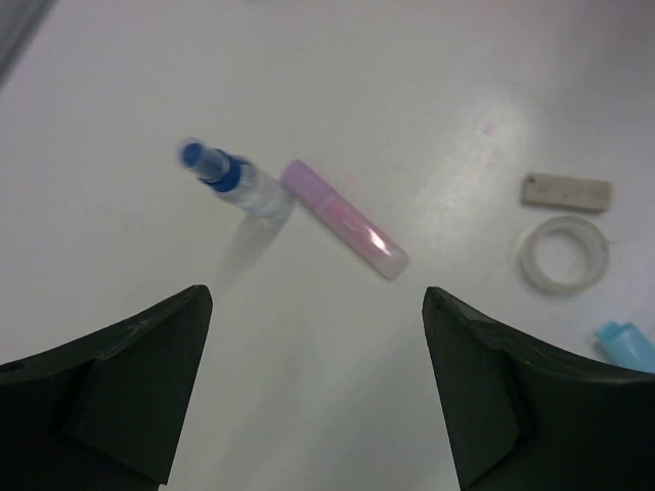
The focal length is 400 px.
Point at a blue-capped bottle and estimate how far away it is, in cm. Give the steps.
Pixel: (242, 184)
Edge pixels: (224, 200), (246, 158)
Apparent span = √((246 - 224)² + (200 - 158)²) = 47 px
True span ≈ 2.9 cm
Distance from the camera = focal length × true span / apparent span = 400 × 2.9 / 47 = 24.7 cm
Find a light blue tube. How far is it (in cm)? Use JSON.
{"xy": [624, 343], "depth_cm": 25.4}
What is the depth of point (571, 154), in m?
0.279
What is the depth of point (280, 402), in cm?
30.9
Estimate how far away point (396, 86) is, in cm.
31.3
